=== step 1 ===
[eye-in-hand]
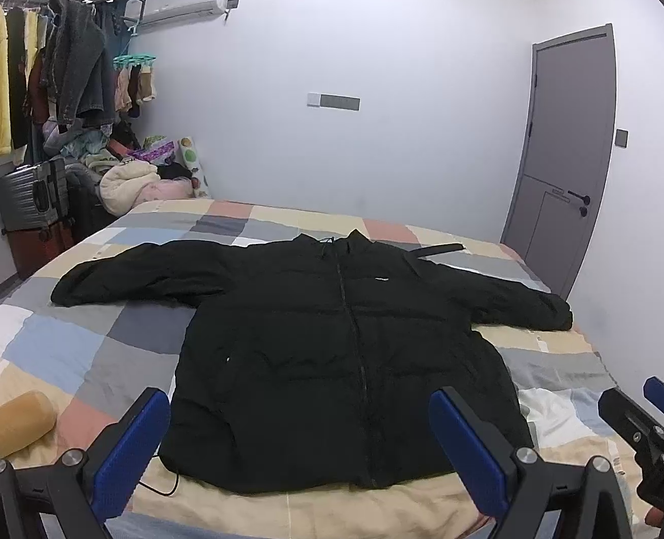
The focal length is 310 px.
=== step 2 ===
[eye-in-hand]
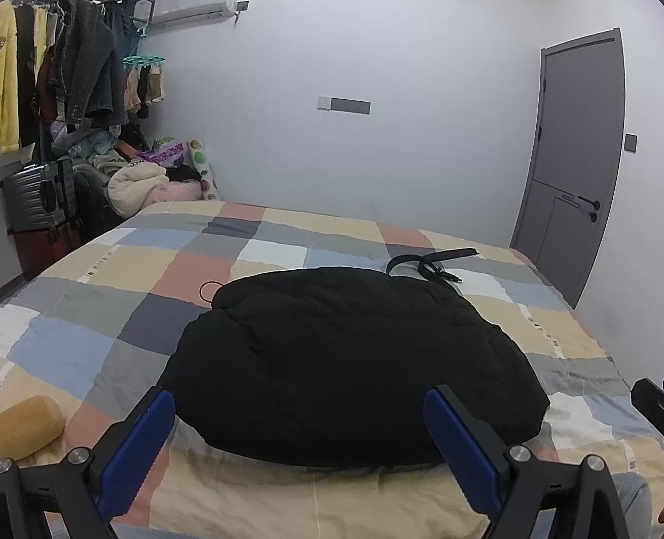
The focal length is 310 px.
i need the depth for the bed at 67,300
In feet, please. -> 1.8 feet
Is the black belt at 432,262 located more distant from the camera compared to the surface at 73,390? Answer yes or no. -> yes
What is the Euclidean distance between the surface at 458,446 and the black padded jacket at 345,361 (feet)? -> 0.9 feet
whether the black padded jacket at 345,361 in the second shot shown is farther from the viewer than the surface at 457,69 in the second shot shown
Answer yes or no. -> no
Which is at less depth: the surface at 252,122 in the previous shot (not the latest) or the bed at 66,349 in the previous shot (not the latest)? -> the bed at 66,349 in the previous shot (not the latest)
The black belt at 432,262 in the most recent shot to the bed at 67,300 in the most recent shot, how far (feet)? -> 3.5 feet
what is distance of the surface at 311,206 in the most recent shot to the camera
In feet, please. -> 7.3 feet
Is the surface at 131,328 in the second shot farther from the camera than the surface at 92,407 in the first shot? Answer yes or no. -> yes
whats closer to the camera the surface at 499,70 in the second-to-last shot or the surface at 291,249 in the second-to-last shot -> the surface at 291,249 in the second-to-last shot
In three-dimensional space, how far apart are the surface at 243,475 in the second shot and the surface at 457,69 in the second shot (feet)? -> 7.7 feet
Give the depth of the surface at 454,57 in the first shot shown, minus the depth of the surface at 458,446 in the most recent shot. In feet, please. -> 5.2 feet
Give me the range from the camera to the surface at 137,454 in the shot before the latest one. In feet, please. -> 0.2 feet
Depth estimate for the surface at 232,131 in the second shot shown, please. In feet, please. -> 6.5 feet
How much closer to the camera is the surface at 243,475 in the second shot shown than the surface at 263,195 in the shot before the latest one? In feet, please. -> 6.2 feet
